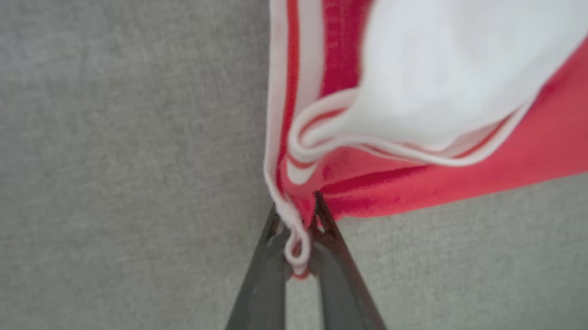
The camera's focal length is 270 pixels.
Range to the spot at pixel <427, 169>? Tell me briefly. Maybe 10.8 centimetres.
Tell me the distance between the spot at pixel <190, 211> and the spot at pixel <233, 246>. Tell me briefly. Best guess: 2.3 centimetres.
Looking at this photo, what's the depth of the spot at pixel <233, 246>? Answer in a sentence. Its depth is about 11.6 centimetres.
Of the spot at pixel <267, 78> and the spot at pixel <170, 272>, which has the smaller depth? Tell me briefly. The spot at pixel <267, 78>.
In this image, is the spot at pixel <105, 218> over 20 centimetres away from the camera? (Y/N) N
Is the spot at pixel <20, 226> in excess of 4.9 centimetres from the lens? (Y/N) Y
Depth reading at the spot at pixel <190, 211>? Tell me briefly. Looks like 11.2 centimetres.
